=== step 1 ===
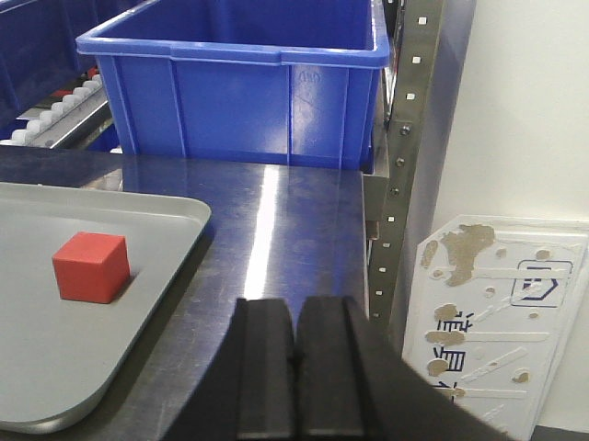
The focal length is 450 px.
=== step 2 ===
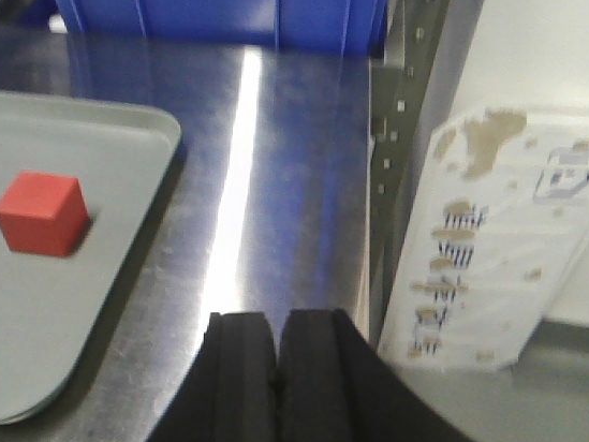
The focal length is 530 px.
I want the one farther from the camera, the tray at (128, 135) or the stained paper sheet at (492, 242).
Of the pair the tray at (128, 135) and the stained paper sheet at (492, 242), the one farther out is the stained paper sheet.

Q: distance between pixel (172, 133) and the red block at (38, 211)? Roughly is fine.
The straight-line distance between pixel (172, 133) and the red block at (38, 211) is 124 millimetres.

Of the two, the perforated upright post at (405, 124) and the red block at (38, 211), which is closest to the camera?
Looking at the perforated upright post at (405, 124) and the red block at (38, 211), what sits nearer the lens is the red block.

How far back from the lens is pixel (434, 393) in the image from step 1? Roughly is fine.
The photo places pixel (434, 393) in the image from step 1 at a depth of 77 millimetres.

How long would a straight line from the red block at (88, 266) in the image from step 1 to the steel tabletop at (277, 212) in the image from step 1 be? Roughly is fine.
From the red block at (88, 266) in the image from step 1 to the steel tabletop at (277, 212) in the image from step 1 it is 182 millimetres.

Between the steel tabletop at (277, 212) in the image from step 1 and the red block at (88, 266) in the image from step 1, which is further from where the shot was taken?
Between the red block at (88, 266) in the image from step 1 and the steel tabletop at (277, 212) in the image from step 1, the greater distance from the camera belongs to the steel tabletop.

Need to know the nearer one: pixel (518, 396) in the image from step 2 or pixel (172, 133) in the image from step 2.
Comparing pixel (518, 396) in the image from step 2 with pixel (172, 133) in the image from step 2, the nearer to the camera is pixel (172, 133) in the image from step 2.

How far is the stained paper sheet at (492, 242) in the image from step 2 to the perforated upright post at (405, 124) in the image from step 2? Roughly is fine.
Straight-line distance, the stained paper sheet at (492, 242) in the image from step 2 to the perforated upright post at (405, 124) in the image from step 2: 345 millimetres.

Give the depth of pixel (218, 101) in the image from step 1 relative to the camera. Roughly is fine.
Along the camera's viewing axis, pixel (218, 101) in the image from step 1 is 511 millimetres out.

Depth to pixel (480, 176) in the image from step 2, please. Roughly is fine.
From the lens, pixel (480, 176) in the image from step 2 is about 834 millimetres away.

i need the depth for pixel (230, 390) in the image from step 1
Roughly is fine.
In camera coordinates, pixel (230, 390) in the image from step 1 has a depth of 80 millimetres.

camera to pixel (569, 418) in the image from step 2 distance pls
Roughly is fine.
The camera is separated from pixel (569, 418) in the image from step 2 by 1174 millimetres.

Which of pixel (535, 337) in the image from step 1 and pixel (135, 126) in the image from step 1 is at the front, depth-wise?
In the depth comparison of pixel (535, 337) in the image from step 1 and pixel (135, 126) in the image from step 1, the closer one is pixel (135, 126) in the image from step 1.

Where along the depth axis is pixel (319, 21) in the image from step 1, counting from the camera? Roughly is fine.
The range from the camera to pixel (319, 21) in the image from step 1 is 849 millimetres.

